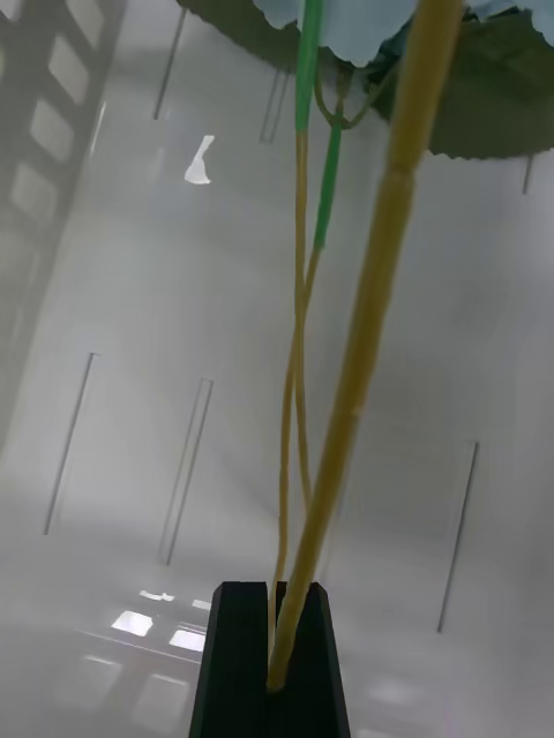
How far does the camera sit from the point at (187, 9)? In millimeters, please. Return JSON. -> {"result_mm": 195}
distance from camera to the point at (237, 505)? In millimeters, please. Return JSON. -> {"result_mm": 178}
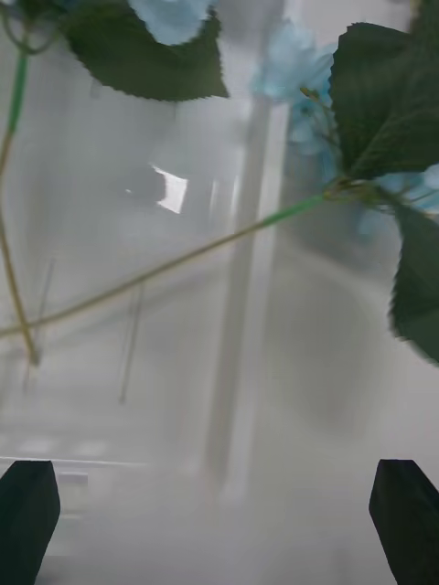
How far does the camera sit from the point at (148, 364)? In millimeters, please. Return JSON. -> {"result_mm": 213}
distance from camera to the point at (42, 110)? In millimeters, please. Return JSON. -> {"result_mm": 211}
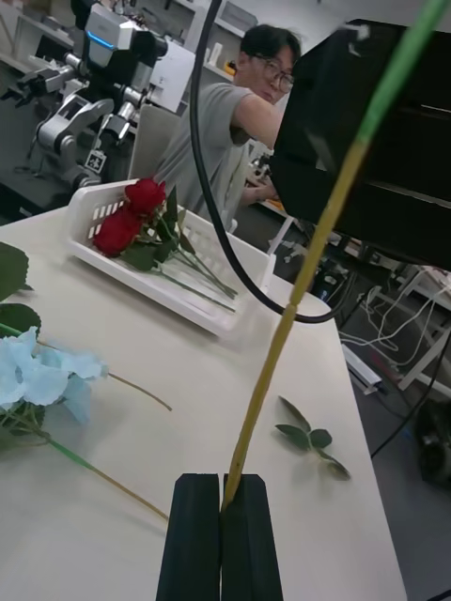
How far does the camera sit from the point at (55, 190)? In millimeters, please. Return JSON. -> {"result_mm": 2292}
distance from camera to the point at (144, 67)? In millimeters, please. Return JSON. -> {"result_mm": 1941}
